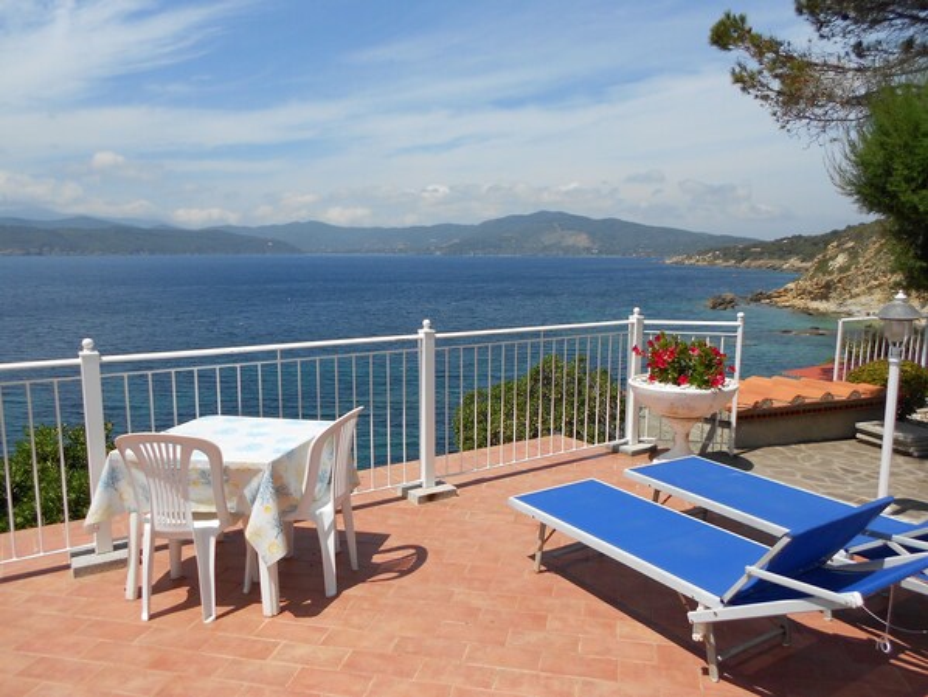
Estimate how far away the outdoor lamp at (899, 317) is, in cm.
419.5
